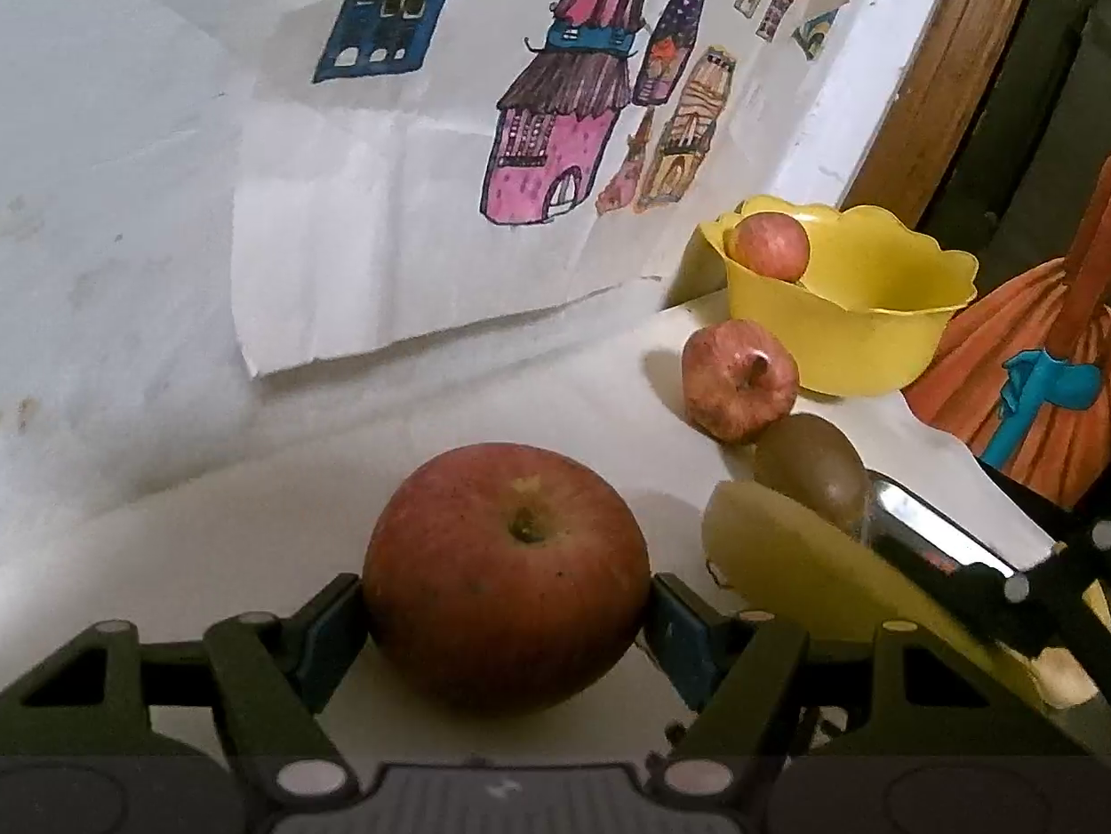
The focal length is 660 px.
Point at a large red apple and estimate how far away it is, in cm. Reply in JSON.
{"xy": [507, 574], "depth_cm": 12.2}
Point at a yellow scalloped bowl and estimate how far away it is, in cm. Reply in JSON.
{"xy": [883, 333], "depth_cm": 36.6}
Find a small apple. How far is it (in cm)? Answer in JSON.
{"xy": [770, 243], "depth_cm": 43.4}
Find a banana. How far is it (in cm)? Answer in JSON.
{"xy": [803, 565], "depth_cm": 16.9}
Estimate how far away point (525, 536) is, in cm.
13.2
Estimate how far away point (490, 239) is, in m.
0.231
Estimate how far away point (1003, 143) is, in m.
0.605
